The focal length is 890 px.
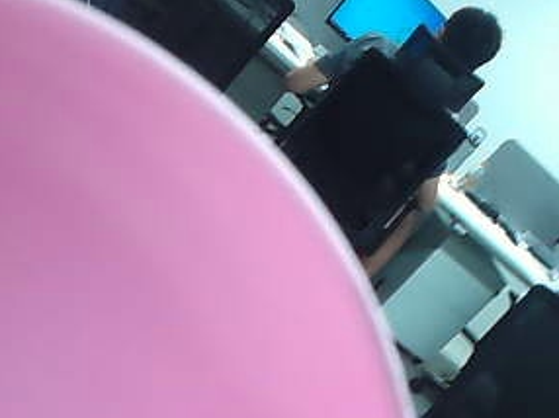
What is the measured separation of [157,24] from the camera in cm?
298.4

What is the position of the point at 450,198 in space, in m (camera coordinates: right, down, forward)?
(0.759, -0.051, 3.914)

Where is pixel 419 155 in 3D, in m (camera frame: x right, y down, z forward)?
(0.496, -0.193, 3.151)

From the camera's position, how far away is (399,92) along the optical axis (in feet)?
10.071

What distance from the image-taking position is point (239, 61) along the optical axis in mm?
2972

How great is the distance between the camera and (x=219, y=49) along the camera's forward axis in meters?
2.968

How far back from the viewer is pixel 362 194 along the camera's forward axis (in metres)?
3.291

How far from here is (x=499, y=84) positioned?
422.8 cm

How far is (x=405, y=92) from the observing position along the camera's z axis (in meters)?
3.029

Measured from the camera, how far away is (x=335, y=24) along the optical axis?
3744mm

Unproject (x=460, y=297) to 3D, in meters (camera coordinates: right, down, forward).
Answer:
(0.852, 0.418, 4.122)

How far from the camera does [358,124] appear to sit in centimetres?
317.2
